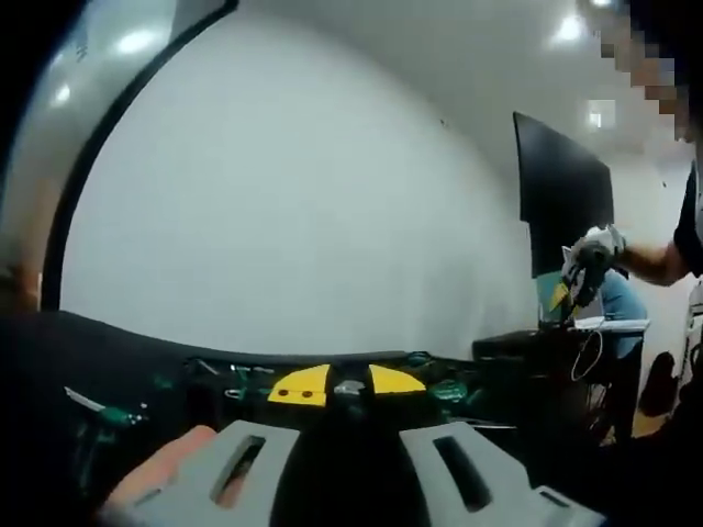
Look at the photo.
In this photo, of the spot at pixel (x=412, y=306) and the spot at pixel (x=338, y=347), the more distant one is the spot at pixel (x=412, y=306).
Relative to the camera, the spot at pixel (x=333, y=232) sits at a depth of seventy-seven centimetres.
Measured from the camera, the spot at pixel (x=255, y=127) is sixty-three centimetres away.
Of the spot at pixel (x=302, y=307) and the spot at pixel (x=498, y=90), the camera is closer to the spot at pixel (x=302, y=307).
